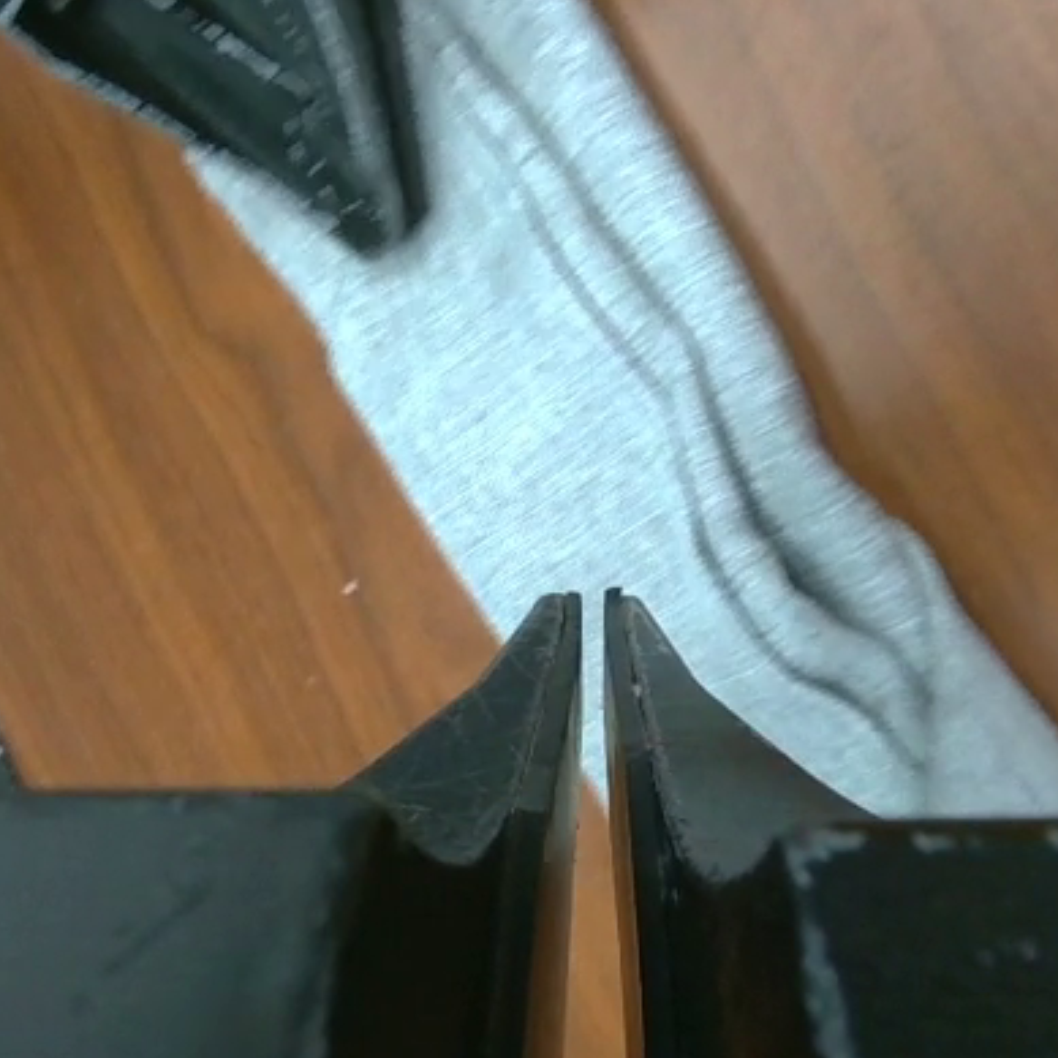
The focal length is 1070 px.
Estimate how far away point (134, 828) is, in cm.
3.4
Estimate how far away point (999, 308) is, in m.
0.196
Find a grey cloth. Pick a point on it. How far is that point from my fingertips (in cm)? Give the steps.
Where the fingertips would meet: pixel (588, 616), depth ≈ 14.9 cm
Grey cloth: pixel (567, 373), depth ≈ 21.7 cm
Ahead = object depth - fingertip depth = 21.7 - 14.9 = 6.8 cm
Right of the fingertips ≈ -0.5 cm
Down from the fingertips ≈ -4.1 cm
Straight-line distance = sqrt(ahead^2 + right^2 + down^2) = sqrt(6.8^2 + (-0.5)^2 + (-4.1)^2) = 8.0 cm
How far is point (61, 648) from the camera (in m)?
0.320
